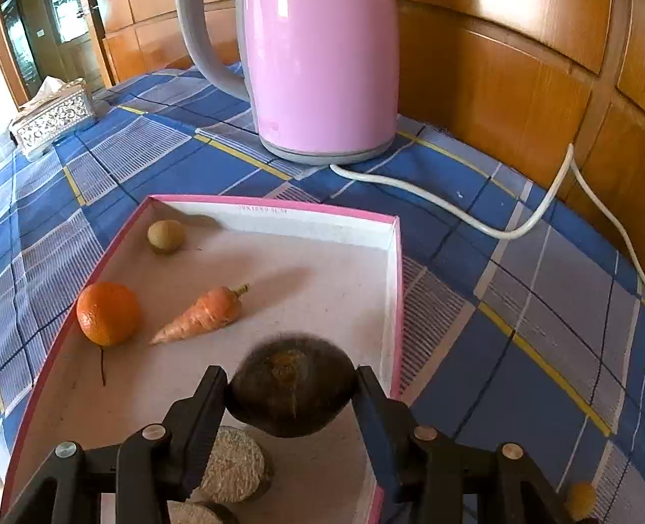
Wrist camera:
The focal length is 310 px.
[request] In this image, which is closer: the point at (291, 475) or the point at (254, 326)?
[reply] point at (291, 475)
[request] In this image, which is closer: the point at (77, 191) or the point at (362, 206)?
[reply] point at (362, 206)
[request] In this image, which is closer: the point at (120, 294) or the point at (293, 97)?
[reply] point at (120, 294)
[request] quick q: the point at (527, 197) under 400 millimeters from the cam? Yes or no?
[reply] yes
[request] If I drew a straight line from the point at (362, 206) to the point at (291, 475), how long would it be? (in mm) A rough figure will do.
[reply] 193
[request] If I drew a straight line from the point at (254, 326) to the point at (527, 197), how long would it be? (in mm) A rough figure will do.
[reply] 292
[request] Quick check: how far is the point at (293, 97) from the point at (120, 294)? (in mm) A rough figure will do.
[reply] 199
